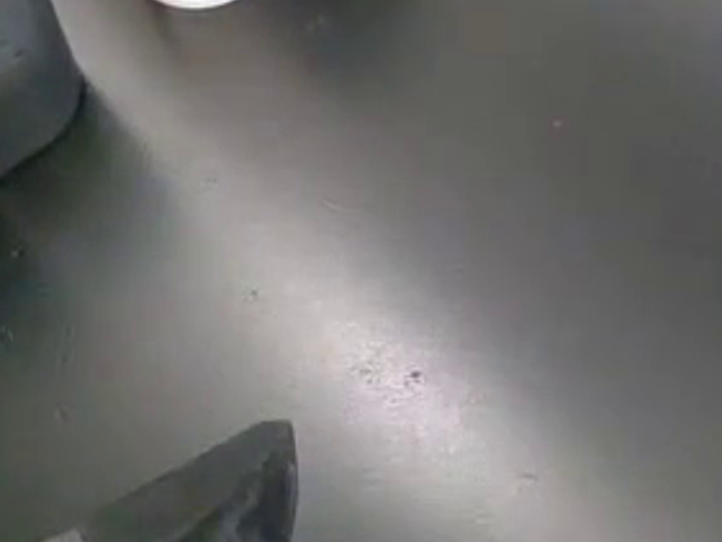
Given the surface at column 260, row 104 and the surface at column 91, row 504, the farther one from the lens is the surface at column 260, row 104.
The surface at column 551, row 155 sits 27 cm from the camera.
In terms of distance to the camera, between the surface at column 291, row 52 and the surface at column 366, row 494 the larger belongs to the surface at column 291, row 52.
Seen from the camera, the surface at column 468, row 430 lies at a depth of 24 cm.
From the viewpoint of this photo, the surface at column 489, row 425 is 24 cm away.
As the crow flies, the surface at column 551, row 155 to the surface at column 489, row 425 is 9 cm.
